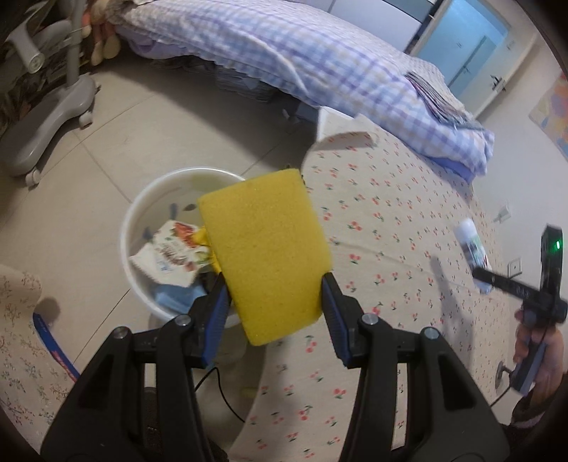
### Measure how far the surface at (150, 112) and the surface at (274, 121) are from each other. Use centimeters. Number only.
50.7

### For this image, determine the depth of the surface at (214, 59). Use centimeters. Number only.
54.7

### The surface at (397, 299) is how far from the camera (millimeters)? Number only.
236

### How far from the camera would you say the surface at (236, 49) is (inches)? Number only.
19.0

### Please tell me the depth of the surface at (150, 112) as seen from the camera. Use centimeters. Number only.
67.1

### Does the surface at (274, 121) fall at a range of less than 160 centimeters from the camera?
Yep

